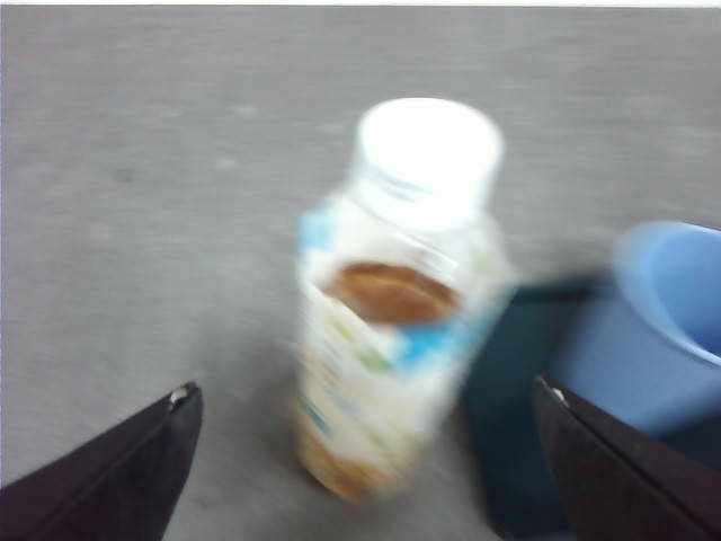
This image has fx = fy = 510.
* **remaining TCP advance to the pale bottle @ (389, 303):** 1.1 in
